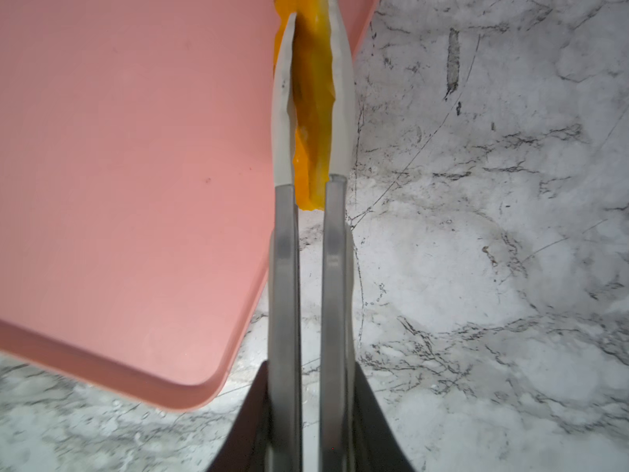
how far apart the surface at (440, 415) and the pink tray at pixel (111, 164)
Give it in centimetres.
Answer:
31.3
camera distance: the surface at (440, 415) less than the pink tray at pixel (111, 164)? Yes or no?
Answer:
No.
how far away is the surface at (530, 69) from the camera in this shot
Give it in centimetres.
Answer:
19.6
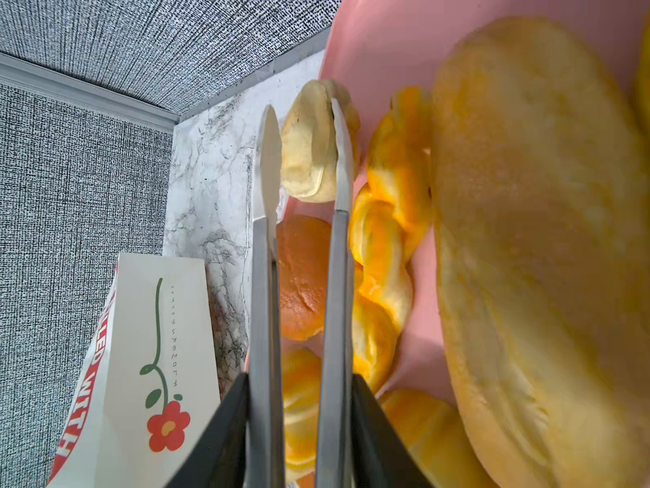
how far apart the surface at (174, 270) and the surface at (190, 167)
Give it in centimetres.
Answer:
20.2
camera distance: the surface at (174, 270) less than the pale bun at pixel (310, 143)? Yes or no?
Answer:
No.
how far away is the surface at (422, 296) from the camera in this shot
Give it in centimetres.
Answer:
17.6
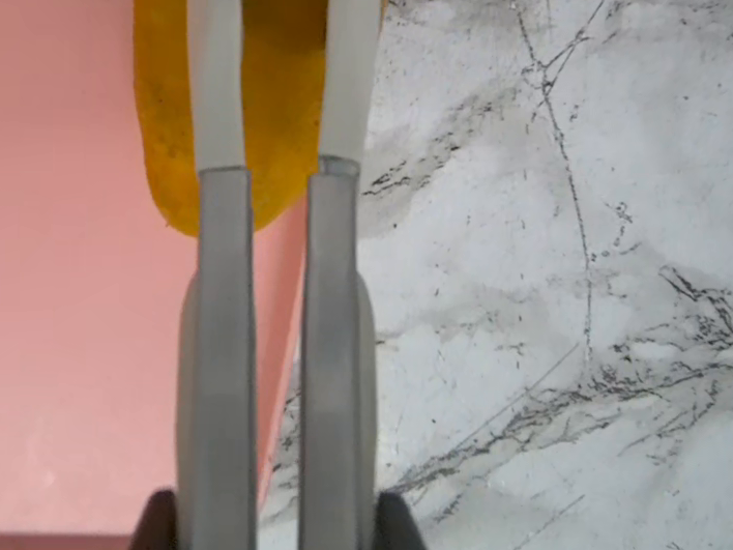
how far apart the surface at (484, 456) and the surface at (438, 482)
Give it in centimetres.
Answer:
1.7
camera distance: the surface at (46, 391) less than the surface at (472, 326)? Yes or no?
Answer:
Yes.
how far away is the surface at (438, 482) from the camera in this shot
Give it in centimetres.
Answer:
24.9
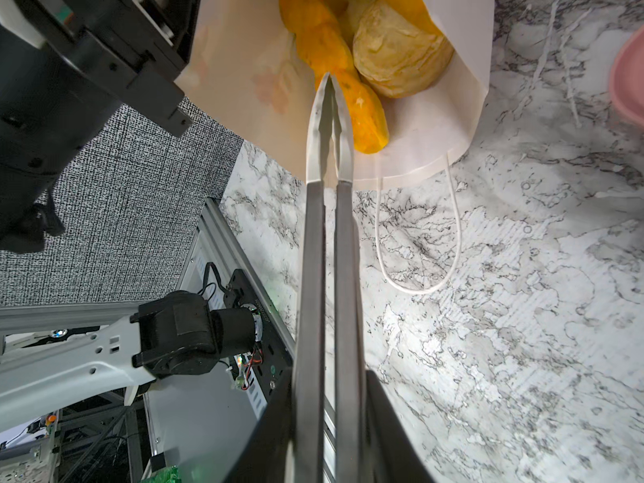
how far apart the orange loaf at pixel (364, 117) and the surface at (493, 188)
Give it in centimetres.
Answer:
12.2
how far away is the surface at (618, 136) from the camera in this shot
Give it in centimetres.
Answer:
16.3
